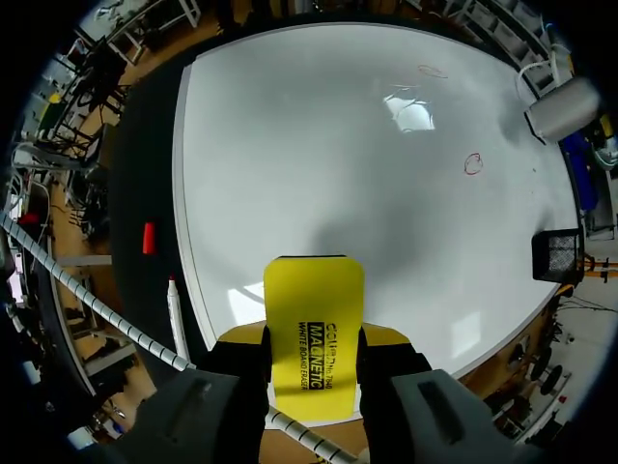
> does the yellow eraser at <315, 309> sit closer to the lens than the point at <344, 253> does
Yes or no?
yes
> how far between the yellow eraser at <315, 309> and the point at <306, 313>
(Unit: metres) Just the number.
0.004
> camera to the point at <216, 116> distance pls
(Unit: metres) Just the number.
0.195
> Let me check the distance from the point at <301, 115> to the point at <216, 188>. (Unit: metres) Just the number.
0.119
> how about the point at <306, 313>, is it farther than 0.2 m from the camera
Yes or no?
no
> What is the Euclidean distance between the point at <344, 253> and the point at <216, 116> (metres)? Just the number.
0.217
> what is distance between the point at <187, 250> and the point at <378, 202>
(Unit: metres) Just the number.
0.202
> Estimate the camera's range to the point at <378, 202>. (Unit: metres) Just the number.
0.186
